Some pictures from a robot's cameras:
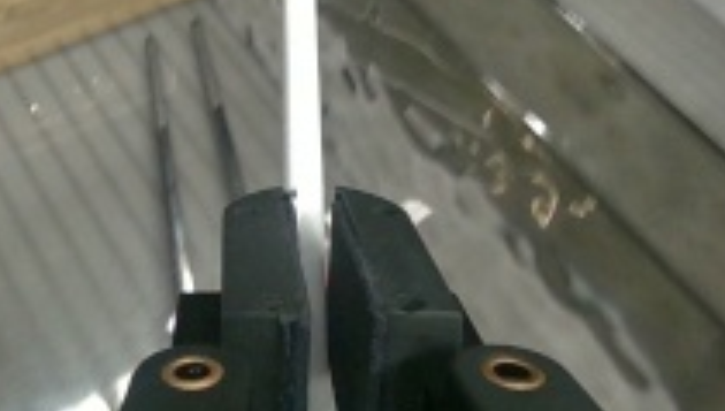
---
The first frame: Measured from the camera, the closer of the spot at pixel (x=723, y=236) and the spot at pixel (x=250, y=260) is the spot at pixel (x=250, y=260).
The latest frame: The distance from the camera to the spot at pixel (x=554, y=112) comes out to 217 millimetres.
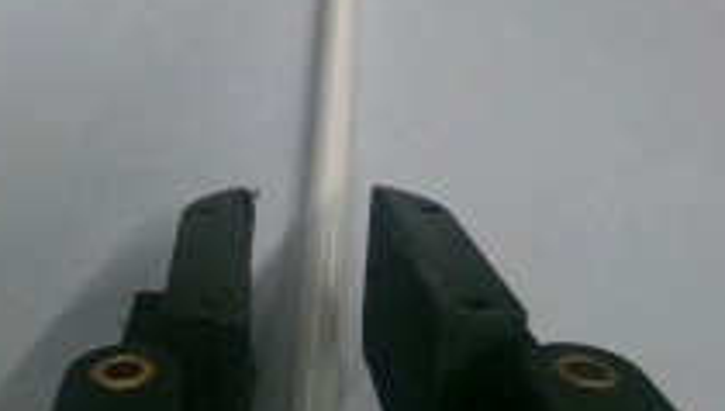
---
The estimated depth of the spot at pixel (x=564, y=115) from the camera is 148 millimetres.
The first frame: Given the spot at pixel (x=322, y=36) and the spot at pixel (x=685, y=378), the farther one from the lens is the spot at pixel (x=322, y=36).
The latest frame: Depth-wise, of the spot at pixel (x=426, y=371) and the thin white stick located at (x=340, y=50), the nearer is the spot at pixel (x=426, y=371).
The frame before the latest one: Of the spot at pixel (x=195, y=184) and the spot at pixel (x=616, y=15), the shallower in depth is the spot at pixel (x=195, y=184).
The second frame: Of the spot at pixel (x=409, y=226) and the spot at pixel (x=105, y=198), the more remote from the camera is the spot at pixel (x=105, y=198).
